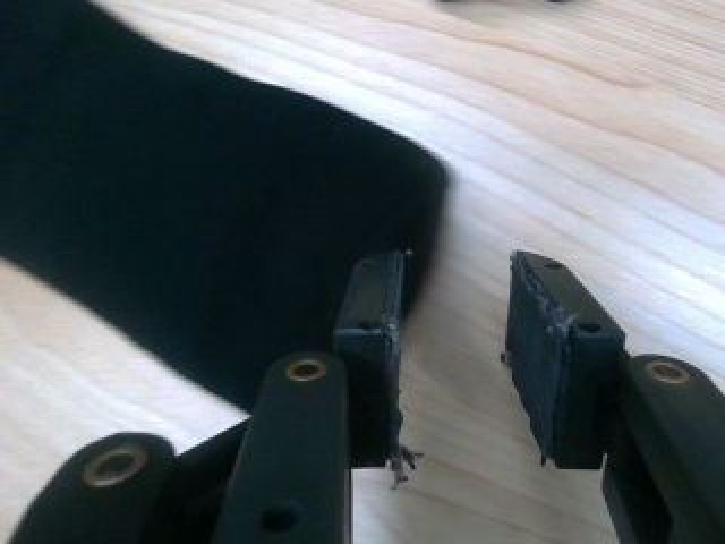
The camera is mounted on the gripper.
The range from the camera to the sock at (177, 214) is 14.7cm.
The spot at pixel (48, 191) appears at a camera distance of 15.7cm.
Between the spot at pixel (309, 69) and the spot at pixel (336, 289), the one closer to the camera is the spot at pixel (336, 289).
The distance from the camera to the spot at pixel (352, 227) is 12.1cm.
